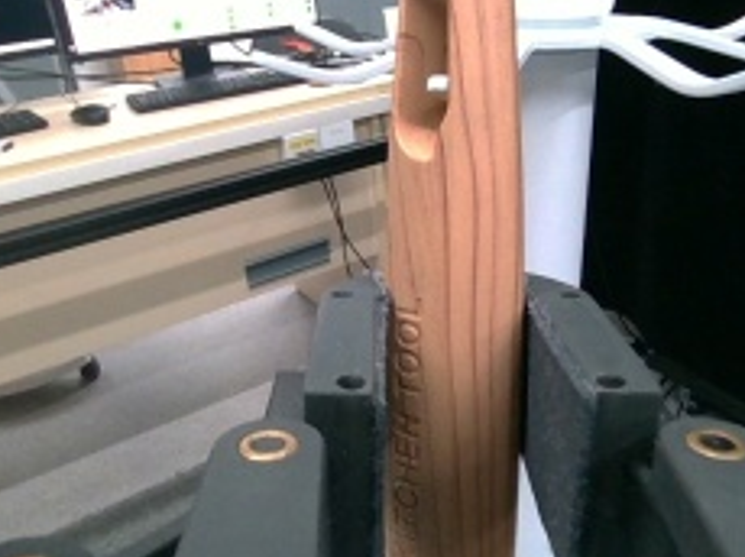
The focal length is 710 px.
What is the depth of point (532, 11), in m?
0.126
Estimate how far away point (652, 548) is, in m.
0.073
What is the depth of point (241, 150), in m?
1.386
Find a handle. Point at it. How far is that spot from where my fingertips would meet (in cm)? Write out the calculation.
Where the fingertips would meet: pixel (436, 341), depth ≈ 11.4 cm
Handle: pixel (458, 309), depth ≈ 9.0 cm
Ahead = object depth − fingertip depth = 9.0 − 11.4 = -2.4 cm
Right of the fingertips ≈ 0.1 cm
Down from the fingertips ≈ -0.6 cm
Distance = √(ahead² + right² + down²) = √((-2.4)² + 0.1² + (-0.6)²) = 2.5 cm
